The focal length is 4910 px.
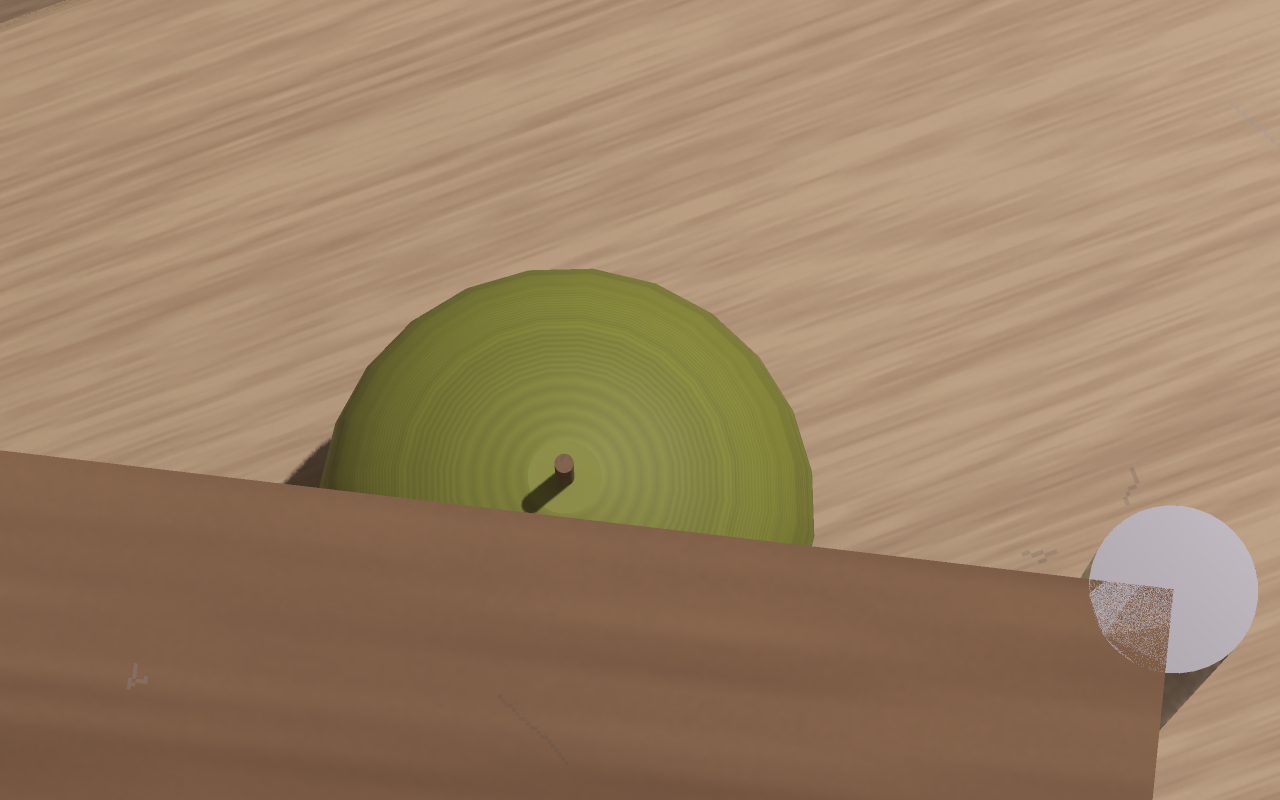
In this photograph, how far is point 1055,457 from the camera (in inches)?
27.71

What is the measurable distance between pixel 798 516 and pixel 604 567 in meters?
0.275

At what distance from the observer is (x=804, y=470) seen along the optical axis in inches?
26.08

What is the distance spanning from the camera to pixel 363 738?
381 millimetres

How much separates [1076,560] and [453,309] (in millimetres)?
103

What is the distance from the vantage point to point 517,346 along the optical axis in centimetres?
64.8

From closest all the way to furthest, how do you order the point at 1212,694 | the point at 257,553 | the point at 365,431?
the point at 257,553 → the point at 365,431 → the point at 1212,694

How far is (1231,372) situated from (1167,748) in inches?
2.18

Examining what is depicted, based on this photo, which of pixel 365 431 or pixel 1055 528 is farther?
pixel 1055 528

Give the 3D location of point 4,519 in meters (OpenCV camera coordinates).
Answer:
(-0.050, 0.009, 0.384)

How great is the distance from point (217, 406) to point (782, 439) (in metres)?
0.093

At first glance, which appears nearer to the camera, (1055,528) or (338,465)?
(338,465)

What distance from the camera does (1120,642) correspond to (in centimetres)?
38.3

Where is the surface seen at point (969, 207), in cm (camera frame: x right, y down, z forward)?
(4.8, -2.8, 71.1)

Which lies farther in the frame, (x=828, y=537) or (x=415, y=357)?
(x=828, y=537)

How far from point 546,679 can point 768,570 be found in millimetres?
19

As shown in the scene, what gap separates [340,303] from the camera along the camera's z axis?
0.708 m

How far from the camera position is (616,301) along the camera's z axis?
0.655m

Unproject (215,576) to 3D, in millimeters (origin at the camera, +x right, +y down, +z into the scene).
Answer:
(-33, 14, 383)

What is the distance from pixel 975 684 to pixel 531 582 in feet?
0.116

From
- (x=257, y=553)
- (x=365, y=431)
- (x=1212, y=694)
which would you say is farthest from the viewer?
(x=1212, y=694)

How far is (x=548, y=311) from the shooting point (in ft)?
2.139

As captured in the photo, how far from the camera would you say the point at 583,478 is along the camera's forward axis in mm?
640
